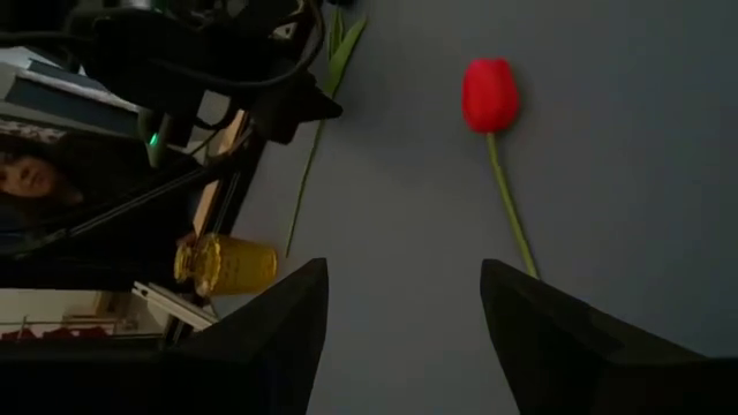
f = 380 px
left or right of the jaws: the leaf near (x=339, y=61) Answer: left
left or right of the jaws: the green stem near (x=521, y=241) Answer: right
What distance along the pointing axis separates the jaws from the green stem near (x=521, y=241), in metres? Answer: 0.101
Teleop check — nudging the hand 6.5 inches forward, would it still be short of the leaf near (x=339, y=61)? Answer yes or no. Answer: yes
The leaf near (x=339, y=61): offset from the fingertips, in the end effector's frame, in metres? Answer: left: 0.046 / up: 0.063 / forward: 0.343
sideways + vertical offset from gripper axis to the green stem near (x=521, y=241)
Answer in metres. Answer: right: 0.076 / down: 0.038
